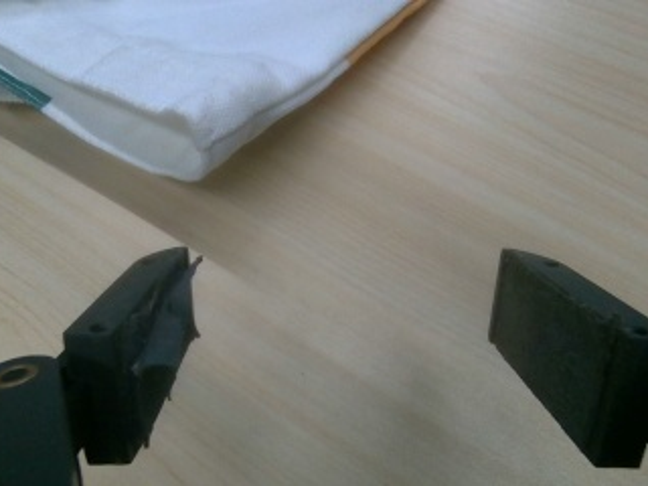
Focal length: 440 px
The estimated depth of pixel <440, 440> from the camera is 123 millimetres.
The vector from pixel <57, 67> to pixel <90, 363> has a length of 114 millimetres.
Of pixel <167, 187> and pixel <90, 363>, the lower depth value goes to pixel <90, 363>.
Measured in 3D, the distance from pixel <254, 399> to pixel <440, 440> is 53 millimetres.
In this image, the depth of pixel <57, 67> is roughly 134 millimetres.
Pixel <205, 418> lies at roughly 122 millimetres from the camera.
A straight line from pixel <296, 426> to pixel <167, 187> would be 93 millimetres long.
